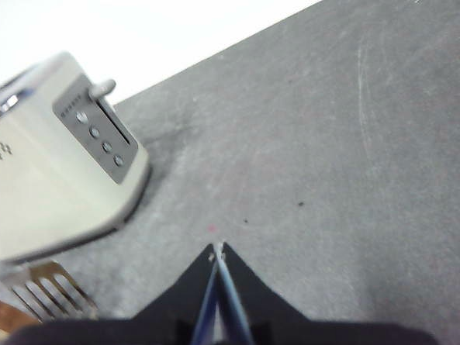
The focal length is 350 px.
Along the approach direction, how far is the toaster near (37,178) past the fingertips? No need to be exact. Answer in a sentence. Depth-wise, along the approach, the toaster near (37,178) lies in front of the fingers by 23 cm.
Is the toaster near (37,178) further left than the gripper is? yes
